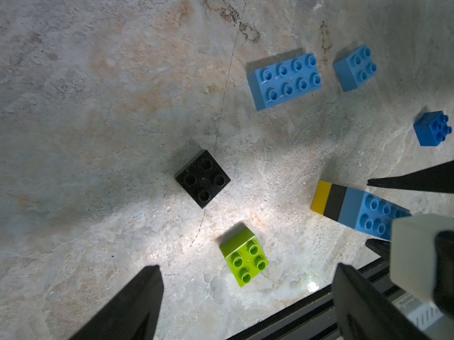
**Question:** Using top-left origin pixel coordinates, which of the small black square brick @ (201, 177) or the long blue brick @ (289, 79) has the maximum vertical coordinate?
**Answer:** The small black square brick.

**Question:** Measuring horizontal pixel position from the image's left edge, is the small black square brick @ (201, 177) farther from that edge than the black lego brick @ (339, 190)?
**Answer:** No.

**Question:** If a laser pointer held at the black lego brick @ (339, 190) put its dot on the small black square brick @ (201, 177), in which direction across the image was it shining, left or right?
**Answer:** Left.

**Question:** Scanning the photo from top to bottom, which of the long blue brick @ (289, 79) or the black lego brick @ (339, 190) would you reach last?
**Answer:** The black lego brick.

